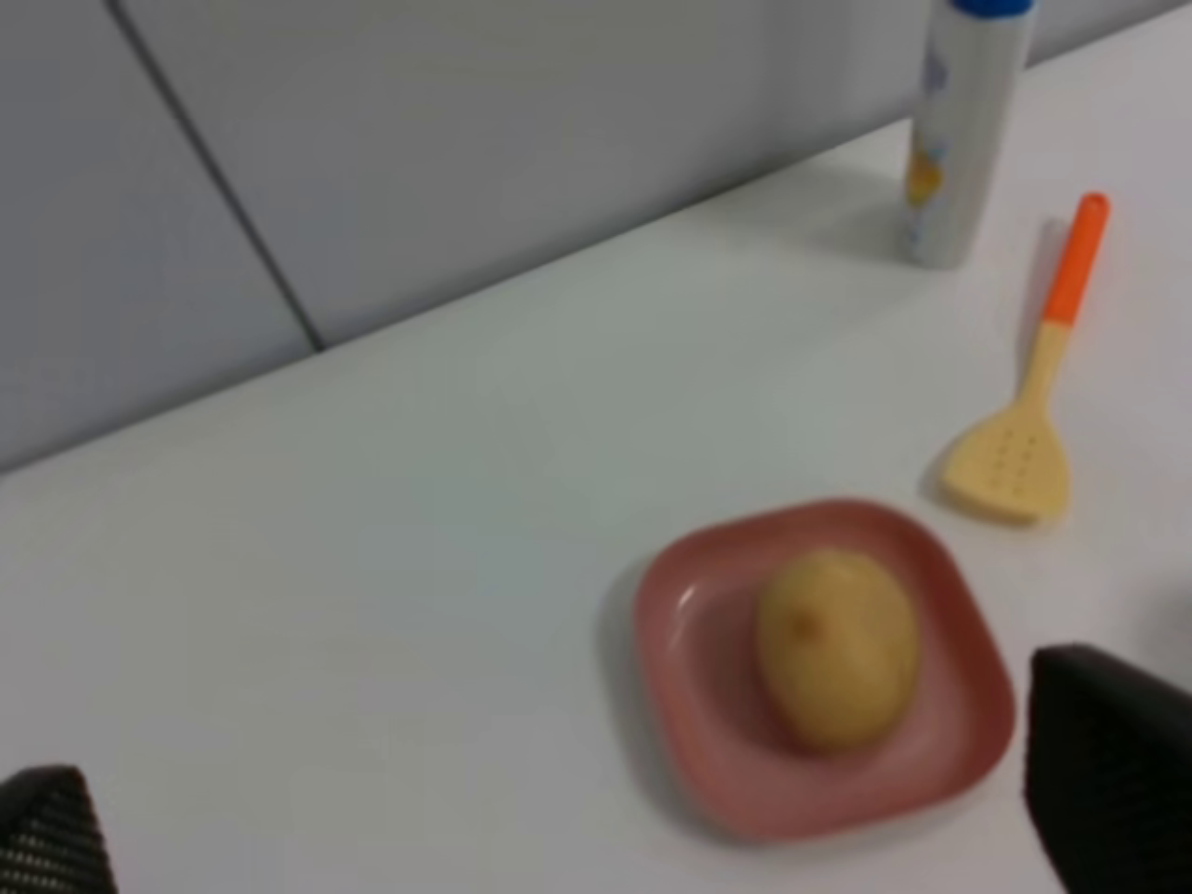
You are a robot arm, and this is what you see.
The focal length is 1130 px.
Width across the tan egg-shaped potato, please. Answer in millimeters.
=> 61 millimeters
the depth at the tan egg-shaped potato? Answer in millimeters.
=> 417 millimeters
